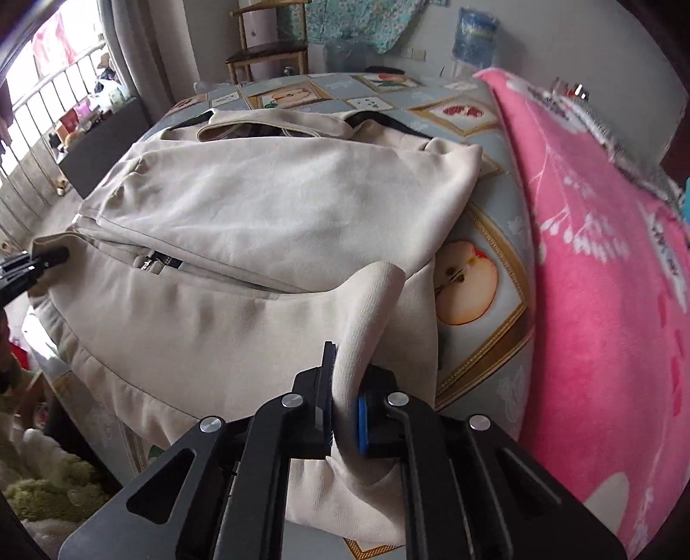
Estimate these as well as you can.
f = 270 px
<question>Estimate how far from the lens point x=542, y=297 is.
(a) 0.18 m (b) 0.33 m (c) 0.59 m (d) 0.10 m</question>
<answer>a</answer>
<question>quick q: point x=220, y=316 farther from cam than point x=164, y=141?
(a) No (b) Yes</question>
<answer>a</answer>
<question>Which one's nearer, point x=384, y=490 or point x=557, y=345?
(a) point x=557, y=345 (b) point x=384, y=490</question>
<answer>b</answer>
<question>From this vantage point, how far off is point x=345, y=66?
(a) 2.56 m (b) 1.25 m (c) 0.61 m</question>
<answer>b</answer>
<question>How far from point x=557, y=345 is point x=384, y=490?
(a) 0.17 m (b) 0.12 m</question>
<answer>a</answer>
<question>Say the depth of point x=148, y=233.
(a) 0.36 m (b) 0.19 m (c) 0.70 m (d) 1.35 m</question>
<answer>b</answer>
